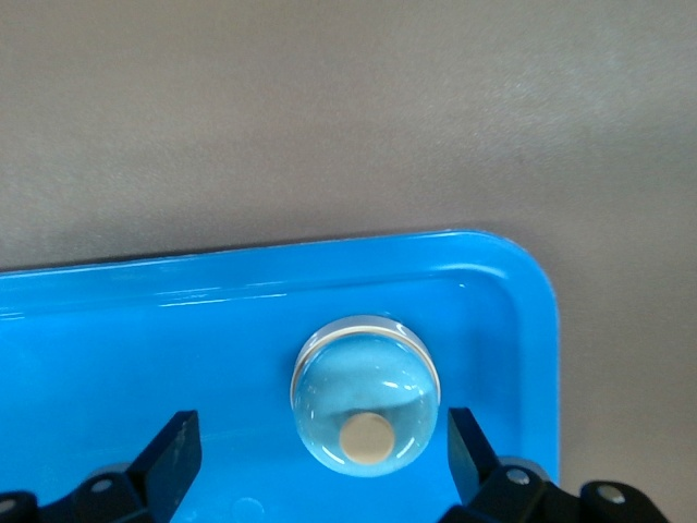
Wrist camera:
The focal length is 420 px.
**How much distance lies between the blue bell at 366,394 and the surface at 325,67, point to point (centimetres)? Leave out the unit.**
12.8

**i need the depth for the blue bell at 366,394
Measure in centimetres. Leave out the unit.**
15.3

**In the actual world, the surface at 395,375 is how far from the surface at 209,226 (centimetres)? Leave out the unit.**
9.9

**What depth would a depth sensor at the camera report for the surface at 536,129 (centimetres)? Leave out the unit.**
17.0

**Could you tell me how far apart the surface at 357,55 and the surface at 591,182 really are (centimetres)? Leave out the unit.**
10.9

**How far away from the viewer does the surface at 325,67 sit (centimetres)? Leave out the unit.**
16.7

